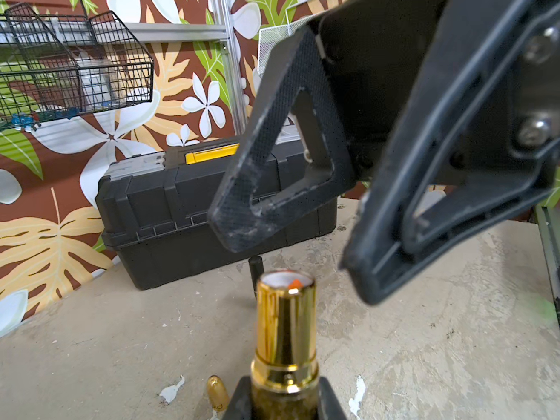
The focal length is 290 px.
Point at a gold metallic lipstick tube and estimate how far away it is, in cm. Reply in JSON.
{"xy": [285, 362], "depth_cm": 7.3}
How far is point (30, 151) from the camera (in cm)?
48.3
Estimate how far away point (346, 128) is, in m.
0.13
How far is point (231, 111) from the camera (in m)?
0.85
